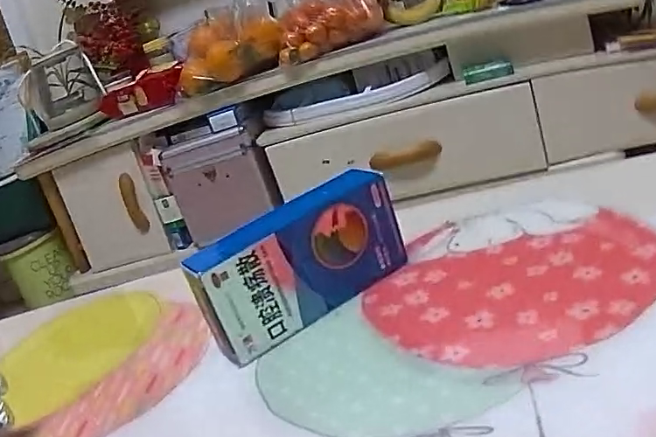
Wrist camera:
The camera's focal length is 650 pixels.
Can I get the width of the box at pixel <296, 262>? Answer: 56 millimetres.
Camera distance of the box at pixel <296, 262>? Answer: 301 millimetres.
